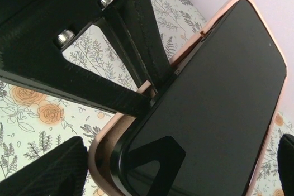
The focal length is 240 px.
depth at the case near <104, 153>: 4 inches.
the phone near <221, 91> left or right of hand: Right.
